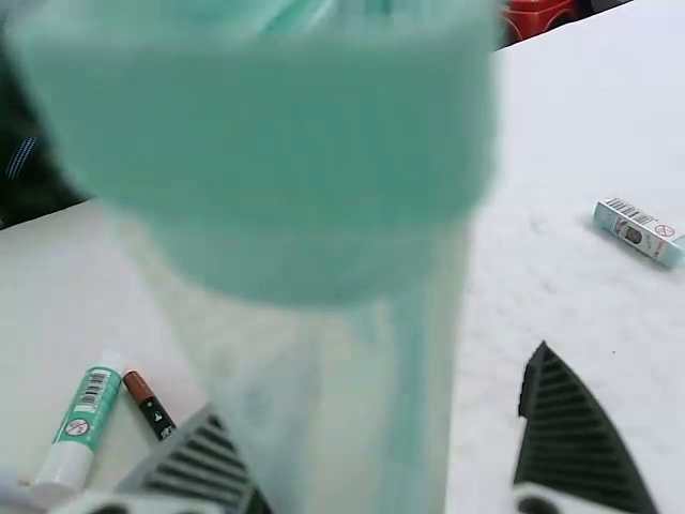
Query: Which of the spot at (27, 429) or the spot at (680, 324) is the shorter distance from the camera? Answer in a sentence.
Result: Looking at the spot at (27, 429) and the spot at (680, 324), the camera sits closer to the spot at (680, 324).
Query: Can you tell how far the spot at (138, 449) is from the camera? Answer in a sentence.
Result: The range from the camera to the spot at (138, 449) is 258 mm.
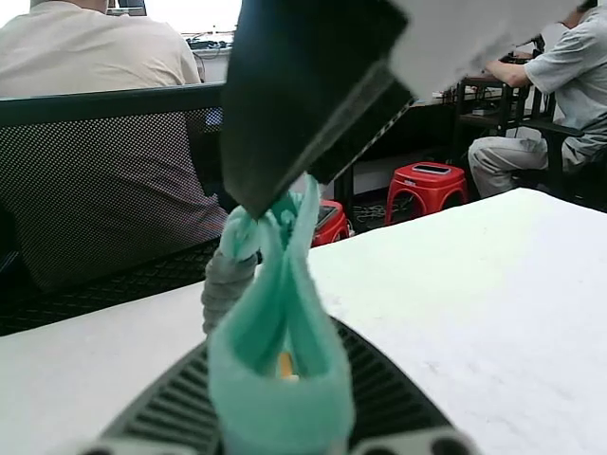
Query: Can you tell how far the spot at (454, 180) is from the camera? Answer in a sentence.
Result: The range from the camera to the spot at (454, 180) is 1902 mm.
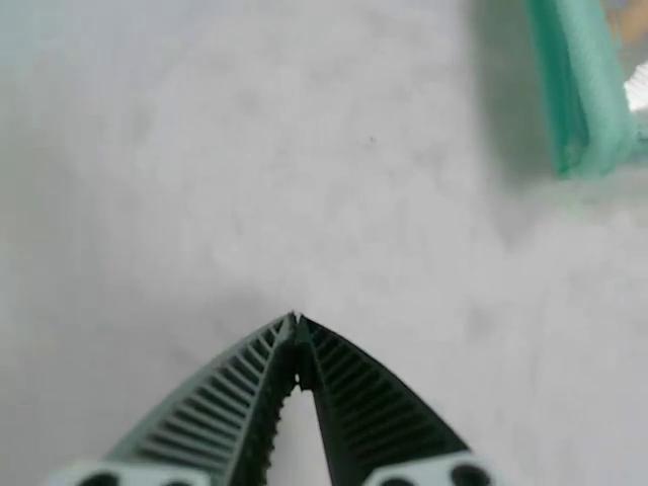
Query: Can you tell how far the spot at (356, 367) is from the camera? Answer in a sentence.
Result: The range from the camera to the spot at (356, 367) is 108 mm.
